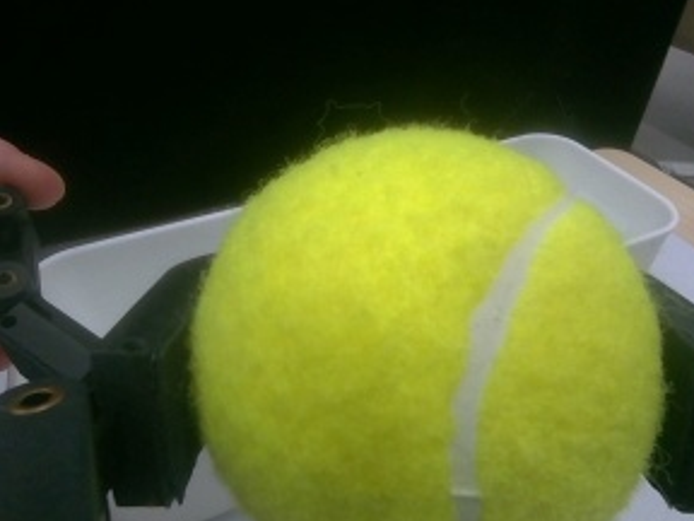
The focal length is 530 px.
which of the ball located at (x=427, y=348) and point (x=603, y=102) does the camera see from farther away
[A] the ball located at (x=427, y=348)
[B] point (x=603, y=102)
B
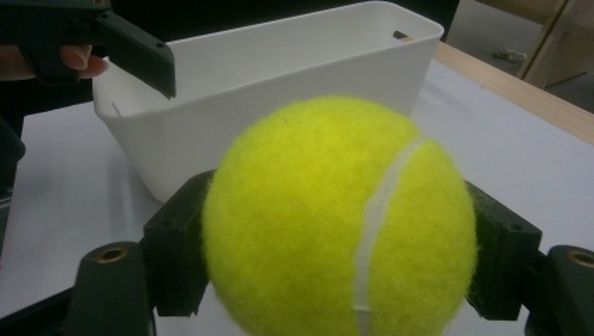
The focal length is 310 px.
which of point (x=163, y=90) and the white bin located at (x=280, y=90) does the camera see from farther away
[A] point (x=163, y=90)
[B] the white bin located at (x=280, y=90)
B
